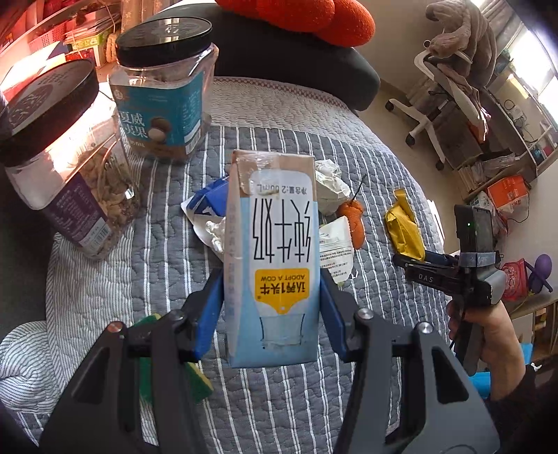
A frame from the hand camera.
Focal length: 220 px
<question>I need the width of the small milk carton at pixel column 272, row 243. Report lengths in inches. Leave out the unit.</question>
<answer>1.8</answer>
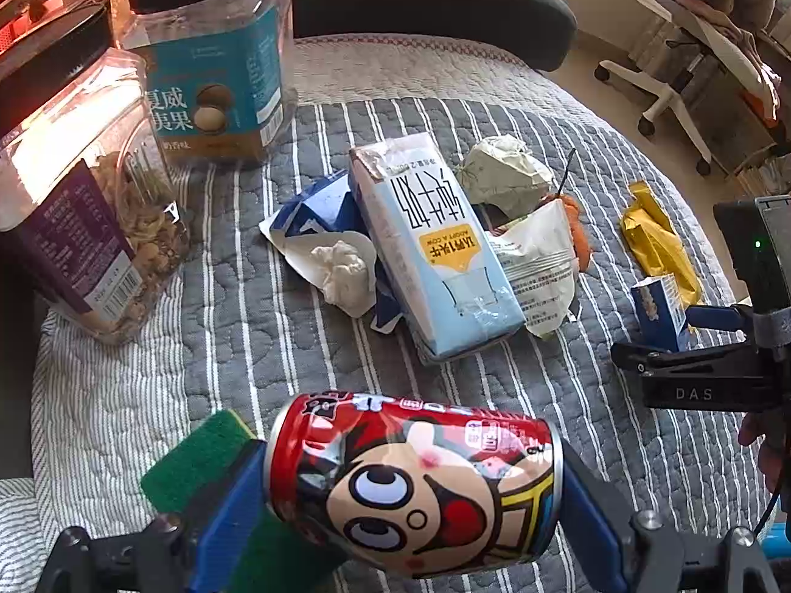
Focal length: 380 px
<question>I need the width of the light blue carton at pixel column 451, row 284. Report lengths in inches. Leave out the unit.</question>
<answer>2.0</answer>
